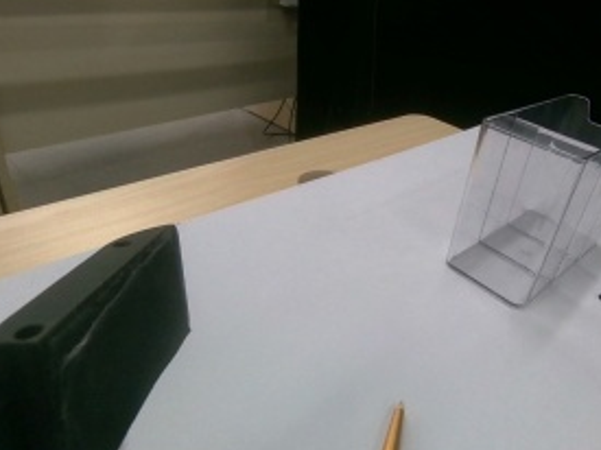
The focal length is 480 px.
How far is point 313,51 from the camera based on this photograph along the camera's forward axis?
4.196 ft

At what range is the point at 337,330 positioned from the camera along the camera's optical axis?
0.826 ft

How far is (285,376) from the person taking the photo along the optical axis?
226mm

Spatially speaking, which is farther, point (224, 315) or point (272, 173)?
point (272, 173)

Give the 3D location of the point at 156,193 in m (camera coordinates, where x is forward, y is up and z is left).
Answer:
(0.401, 0.026, 0.115)

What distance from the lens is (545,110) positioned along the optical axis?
0.299 metres

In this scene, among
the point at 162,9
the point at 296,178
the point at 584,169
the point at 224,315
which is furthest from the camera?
the point at 162,9

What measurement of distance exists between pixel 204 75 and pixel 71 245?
4.491 ft

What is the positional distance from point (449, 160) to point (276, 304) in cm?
26.3

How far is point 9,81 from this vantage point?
49.40 inches

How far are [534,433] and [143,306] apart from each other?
19.7cm

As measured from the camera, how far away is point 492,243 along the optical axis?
273 mm

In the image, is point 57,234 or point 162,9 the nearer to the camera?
point 57,234

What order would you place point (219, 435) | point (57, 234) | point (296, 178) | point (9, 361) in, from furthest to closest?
point (296, 178)
point (57, 234)
point (219, 435)
point (9, 361)

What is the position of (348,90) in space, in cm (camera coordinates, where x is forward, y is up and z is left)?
(138.6, 39.8, -14.4)

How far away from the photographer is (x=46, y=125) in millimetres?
1365

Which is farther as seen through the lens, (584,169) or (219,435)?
(584,169)

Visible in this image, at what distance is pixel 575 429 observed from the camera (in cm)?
20.5

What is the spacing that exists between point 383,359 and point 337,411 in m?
0.039

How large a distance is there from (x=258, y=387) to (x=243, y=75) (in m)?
1.605

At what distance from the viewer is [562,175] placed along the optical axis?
0.227 metres

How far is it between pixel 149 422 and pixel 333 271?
0.132 m

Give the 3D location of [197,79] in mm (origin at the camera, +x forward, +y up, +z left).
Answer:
(1588, 476, 330)
